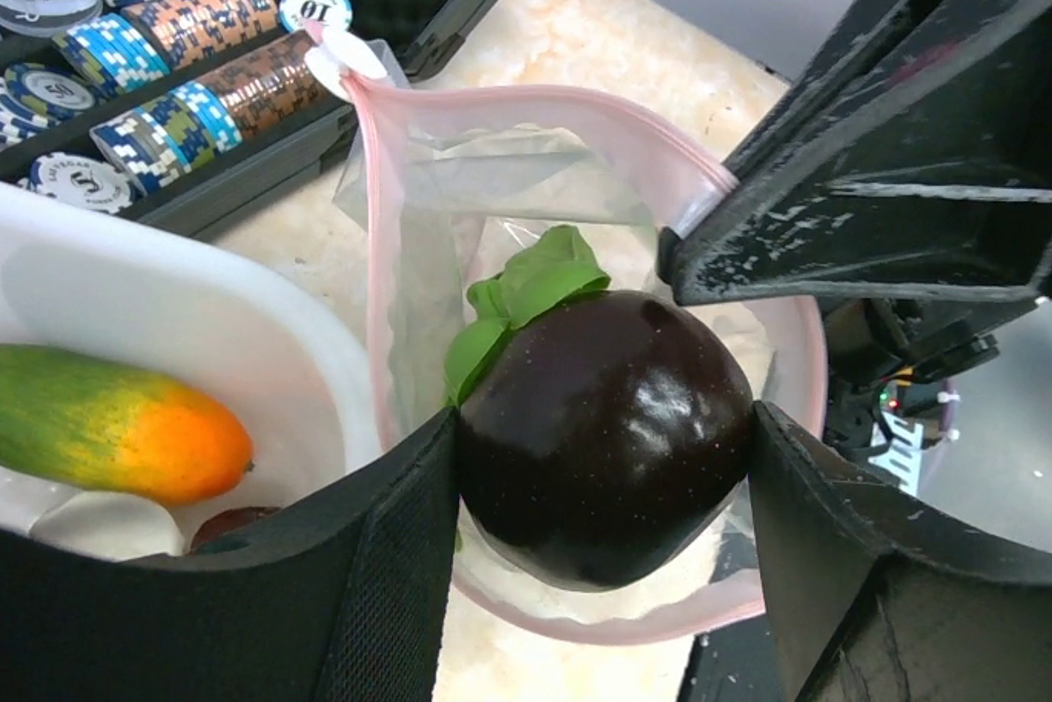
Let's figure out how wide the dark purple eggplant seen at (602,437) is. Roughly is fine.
2in
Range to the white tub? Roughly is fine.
9in
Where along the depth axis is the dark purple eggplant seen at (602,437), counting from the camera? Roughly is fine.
5in
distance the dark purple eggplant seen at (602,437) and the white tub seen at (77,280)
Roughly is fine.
9in
